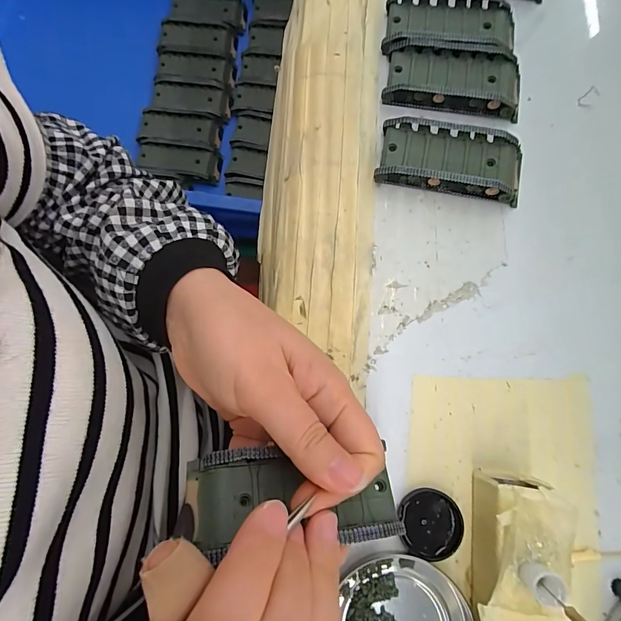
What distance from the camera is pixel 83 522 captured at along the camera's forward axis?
0.181 metres

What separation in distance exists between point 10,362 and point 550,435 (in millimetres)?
280

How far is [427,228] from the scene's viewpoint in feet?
0.838

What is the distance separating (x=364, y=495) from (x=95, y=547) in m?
0.136

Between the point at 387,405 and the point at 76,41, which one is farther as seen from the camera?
the point at 76,41

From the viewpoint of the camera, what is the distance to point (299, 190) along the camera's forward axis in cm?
25.6

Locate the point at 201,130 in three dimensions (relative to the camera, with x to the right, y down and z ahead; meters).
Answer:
(-0.134, -0.222, 0.464)

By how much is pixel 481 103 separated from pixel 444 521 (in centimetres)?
27.2

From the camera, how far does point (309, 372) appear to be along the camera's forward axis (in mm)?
172

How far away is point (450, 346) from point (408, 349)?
1.05 inches

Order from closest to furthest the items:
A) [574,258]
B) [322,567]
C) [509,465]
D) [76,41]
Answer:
1. [322,567]
2. [509,465]
3. [574,258]
4. [76,41]

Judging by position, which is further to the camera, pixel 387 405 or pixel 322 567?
pixel 387 405

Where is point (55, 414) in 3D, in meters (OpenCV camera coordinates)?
(-0.112, 0.046, 0.166)

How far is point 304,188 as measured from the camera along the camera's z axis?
0.837 feet

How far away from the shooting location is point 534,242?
0.255 m

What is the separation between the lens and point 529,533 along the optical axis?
0.185 metres

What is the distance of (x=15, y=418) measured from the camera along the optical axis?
0.156 meters

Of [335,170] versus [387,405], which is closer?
[387,405]

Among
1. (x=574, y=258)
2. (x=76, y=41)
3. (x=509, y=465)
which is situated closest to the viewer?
(x=509, y=465)

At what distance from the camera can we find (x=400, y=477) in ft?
0.724

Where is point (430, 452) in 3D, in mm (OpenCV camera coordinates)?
(71, 85, 225)

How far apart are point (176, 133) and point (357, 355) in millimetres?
378

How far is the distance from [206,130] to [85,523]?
43.2 cm
